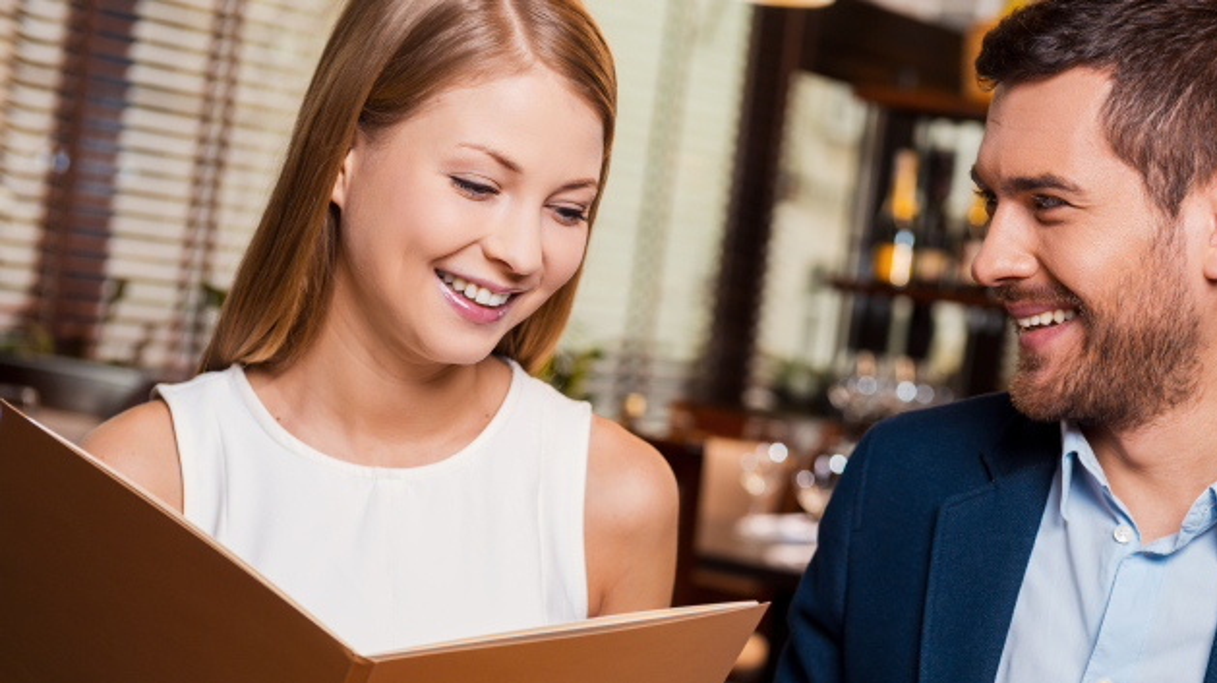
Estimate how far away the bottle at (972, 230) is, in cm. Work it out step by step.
Opposite edges: (982, 195), (964, 281)
Real span ≈ 20.7 cm
Apparent span = √((982 - 964)² + (281 - 195)²) = 88 px
Focal length ≈ 2820 px
Depth = focal length × real span / apparent span = 2820 × 20.7 / 88 = 663.3 cm
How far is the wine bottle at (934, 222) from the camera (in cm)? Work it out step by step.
Opposite edges: (934, 147), (934, 280)
Real span ≈ 31.6 cm
Apparent span = 280 - 147 = 133 px
Depth = focal length × real span / apparent span = 2820 × 31.6 / 133 = 670.0 cm
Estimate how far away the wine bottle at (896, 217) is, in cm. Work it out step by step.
Opposite edges: (904, 148), (889, 283)
Real span ≈ 32.2 cm
Apparent span = √((904 - 889)² + (283 - 148)²) = 136 px
Depth = focal length × real span / apparent span = 2820 × 32.2 / 136 = 667.7 cm
